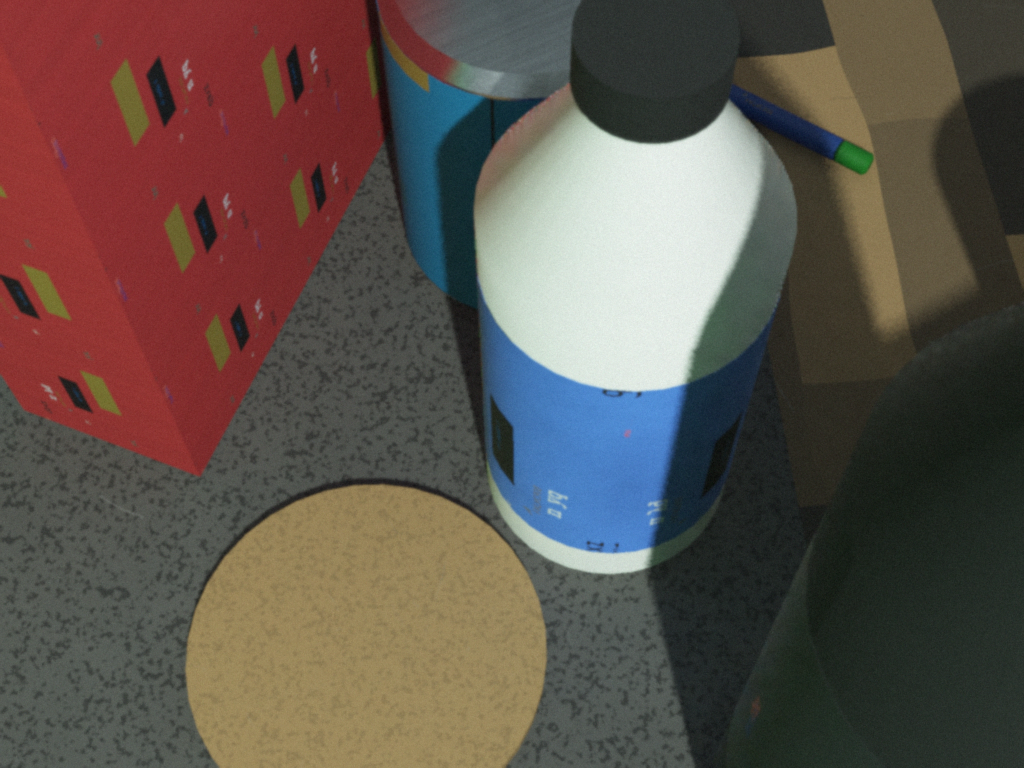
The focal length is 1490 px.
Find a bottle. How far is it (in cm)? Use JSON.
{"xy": [627, 287], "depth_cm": 29.0}
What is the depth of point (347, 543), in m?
0.408
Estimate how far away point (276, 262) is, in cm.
42.2
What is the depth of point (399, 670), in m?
0.391
